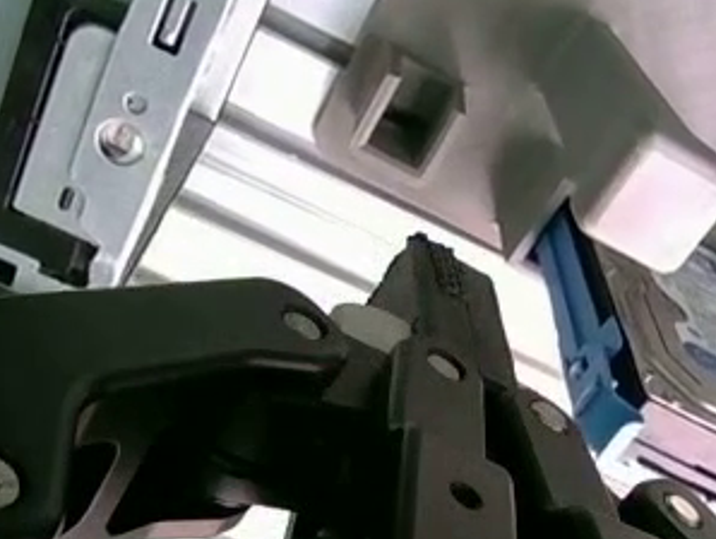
> How far away does the point at column 371, row 6 sit from the point where this was shot? Round it.
0.35 m
> What's the as-the-crow-flies distance from the point at column 376, row 140 to the fixture located at column 683, row 10? Round it.
0.12 m
> The fixture located at column 683, row 10: more than 0.1 m from the lens or not? Write 1 for yes and 0 for no.
1
> Could you figure out which of the point at column 359, row 391 and the point at column 337, row 27 is farther away?
The point at column 337, row 27
> Estimate depth: the point at column 147, row 340. Round it.
0.10 m
> What depth would a depth sensor at the camera report for the point at column 404, row 323? Round it.
0.14 m
